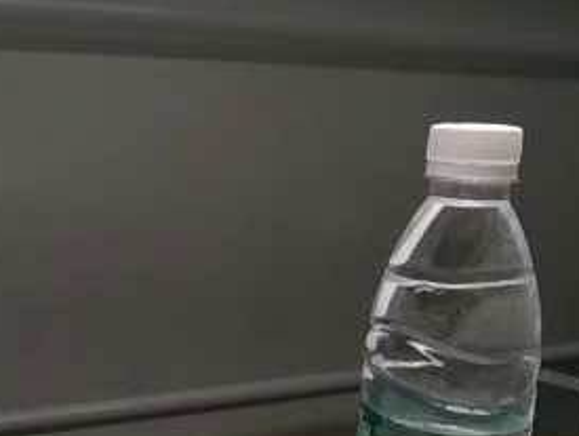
Query: I'd like the distance from the camera to the point at [430, 304]. I need it in mm. A rough figure will do.
Result: 303
Query: The point at [276, 394] — depth? I need it in mm. A rough figure will do.
Result: 848
Query: What's the depth to the point at [180, 342]? I need it in mm. A rough figure will do.
Result: 994
Query: How much farther off is the point at [243, 291] than the point at [17, 207]? I need it in mm. A rough figure will do.
Result: 163
Query: Estimate how far from the lens the point at [417, 411] is. I need it in mm. A rough figure will do.
Result: 302
